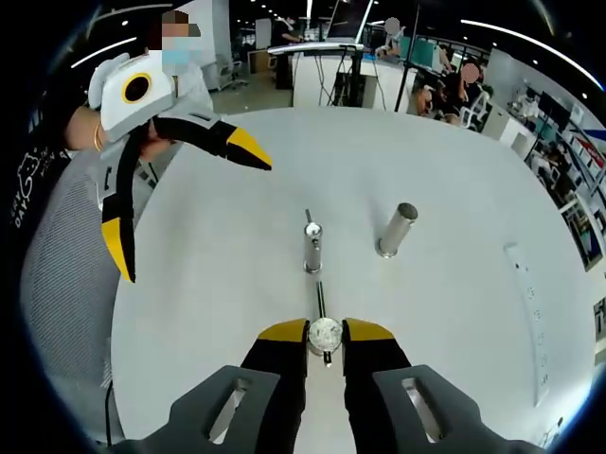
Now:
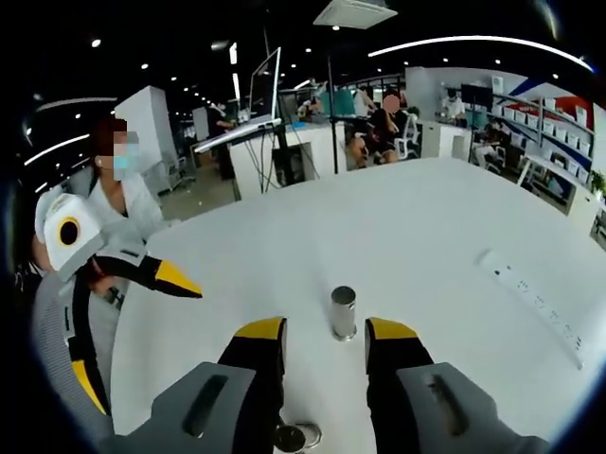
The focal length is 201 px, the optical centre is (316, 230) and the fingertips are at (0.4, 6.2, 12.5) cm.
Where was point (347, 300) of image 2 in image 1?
[410, 215]
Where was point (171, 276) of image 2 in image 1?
[246, 143]
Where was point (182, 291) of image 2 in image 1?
[252, 160]
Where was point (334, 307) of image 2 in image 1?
[393, 221]
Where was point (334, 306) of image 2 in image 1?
[394, 220]
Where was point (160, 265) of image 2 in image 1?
[234, 131]
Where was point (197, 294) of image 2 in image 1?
[267, 165]
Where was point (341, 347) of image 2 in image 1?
[381, 263]
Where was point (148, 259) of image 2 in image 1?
[221, 124]
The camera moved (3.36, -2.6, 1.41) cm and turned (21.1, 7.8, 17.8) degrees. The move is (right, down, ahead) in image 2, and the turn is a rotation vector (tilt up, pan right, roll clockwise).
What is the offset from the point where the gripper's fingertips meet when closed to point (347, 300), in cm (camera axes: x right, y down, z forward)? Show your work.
Match in image 1: (410, 215)
Lens distortion: too large to triangulate
Estimated depth: about 14.7 cm
Right of the camera: about 2.4 cm
Down from the camera: about 5.3 cm
Offset = (right, down, depth) - fingertips = (2.4, 5.3, 14.7) - (0.4, 6.2, 12.5) = (2.0, -0.9, 2.2) cm
Is that point where the fingertips would close? no
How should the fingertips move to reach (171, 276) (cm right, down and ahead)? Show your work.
Match in image 1: (246, 143)
Lens distortion: too large to triangulate
Estimated depth: about 13.8 cm
Right of the camera: about -12.5 cm
Down from the camera: about 4.0 cm
Offset = (right, down, depth) - fingertips = (-12.5, 4.0, 13.8) - (0.4, 6.2, 12.5) = (-12.9, -2.2, 1.3) cm
Is that point where the fingertips would close? no
